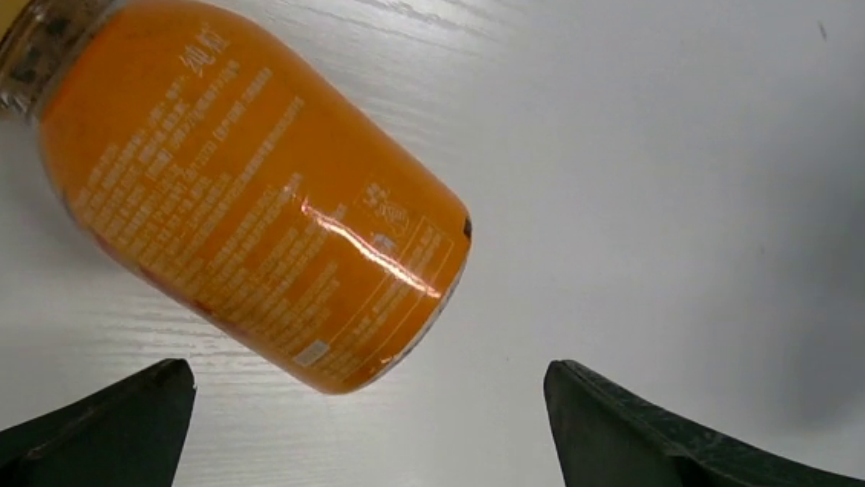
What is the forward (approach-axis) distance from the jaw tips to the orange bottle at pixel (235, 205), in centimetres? 0.7
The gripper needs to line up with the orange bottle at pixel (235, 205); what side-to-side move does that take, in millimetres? left by 24
